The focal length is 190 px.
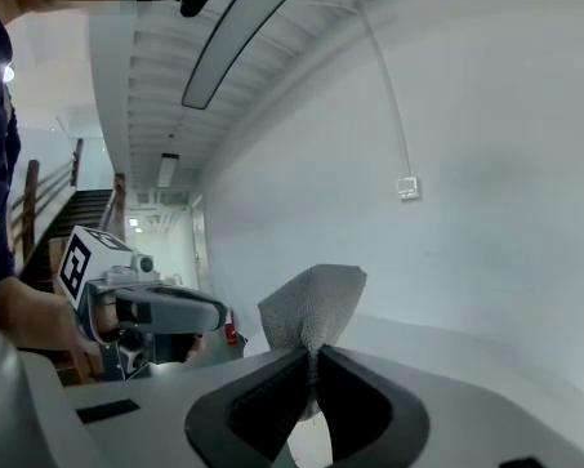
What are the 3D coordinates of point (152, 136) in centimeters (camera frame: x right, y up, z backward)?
(-166.7, 117.0, -197.3)

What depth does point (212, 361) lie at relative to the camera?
1.772 meters

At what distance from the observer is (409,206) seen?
694 millimetres

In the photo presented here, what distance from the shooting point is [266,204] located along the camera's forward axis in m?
1.521

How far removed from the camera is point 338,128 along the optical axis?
37.27 inches

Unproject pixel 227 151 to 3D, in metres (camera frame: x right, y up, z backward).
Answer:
(-0.758, 0.959, -2.165)

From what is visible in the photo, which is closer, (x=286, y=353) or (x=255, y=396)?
(x=255, y=396)

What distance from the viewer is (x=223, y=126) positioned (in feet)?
6.895

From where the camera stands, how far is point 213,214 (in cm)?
262.2

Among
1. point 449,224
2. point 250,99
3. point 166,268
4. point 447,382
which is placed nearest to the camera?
point 447,382

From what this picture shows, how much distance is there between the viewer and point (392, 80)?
27.08 inches

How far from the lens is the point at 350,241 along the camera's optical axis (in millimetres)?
928

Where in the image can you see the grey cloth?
(313,297)

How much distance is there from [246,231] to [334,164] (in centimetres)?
110.0

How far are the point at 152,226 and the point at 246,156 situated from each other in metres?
4.233

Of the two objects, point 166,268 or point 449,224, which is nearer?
point 449,224

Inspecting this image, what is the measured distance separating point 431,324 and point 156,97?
252.8 cm

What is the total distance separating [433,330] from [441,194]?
1.770ft
